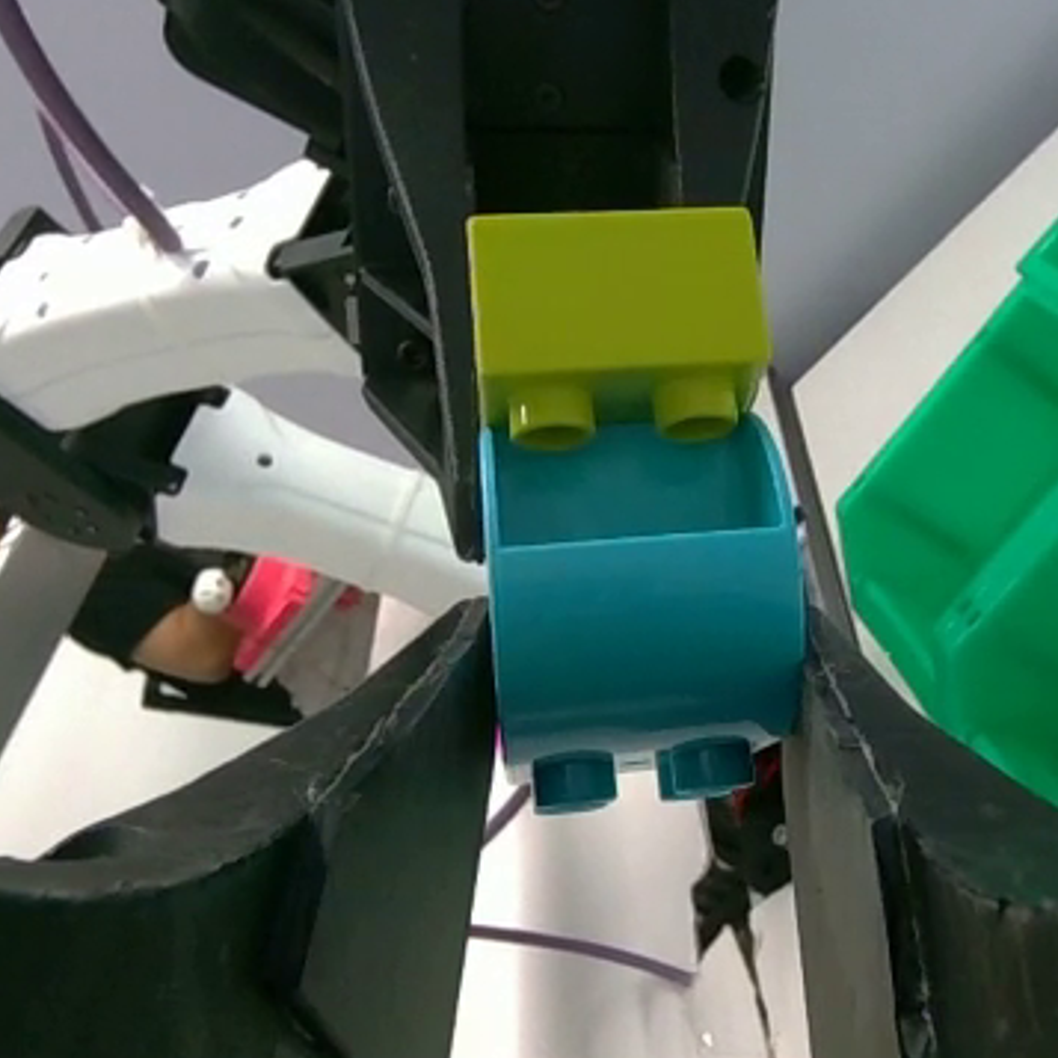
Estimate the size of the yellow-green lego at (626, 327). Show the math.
Physical size ≈ 3.2 cm
Edge pixels: (474, 335), (767, 320)
Size in the image = √((767 − 474)² + (335 − 320)²) = 293 px
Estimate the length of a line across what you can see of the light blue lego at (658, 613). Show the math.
Physical size ≈ 3.3 cm
Edge pixels: (494, 625), (804, 603)
Size in the image = √((804 − 494)² + (625 − 603)²) = 311 px
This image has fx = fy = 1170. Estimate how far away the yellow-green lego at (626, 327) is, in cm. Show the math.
Distance from the camera = focal length × physical size ÷ size in the image = 1170 × 3.2 ÷ 293 = 12.8 cm
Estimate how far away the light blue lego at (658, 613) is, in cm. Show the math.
Distance from the camera = focal length × physical size ÷ size in the image = 1170 × 3.3 ÷ 311 = 12.4 cm
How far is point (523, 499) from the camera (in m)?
0.132
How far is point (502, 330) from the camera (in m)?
0.124
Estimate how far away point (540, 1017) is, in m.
0.697
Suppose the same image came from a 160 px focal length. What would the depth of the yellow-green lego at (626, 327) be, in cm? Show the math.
Distance from the camera = focal length × physical size ÷ size in the image = 160 × 3.2 ÷ 293 = 1.7 cm
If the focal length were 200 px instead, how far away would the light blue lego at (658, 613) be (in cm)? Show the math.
Distance from the camera = focal length × physical size ÷ size in the image = 200 × 3.3 ÷ 311 = 2.1 cm
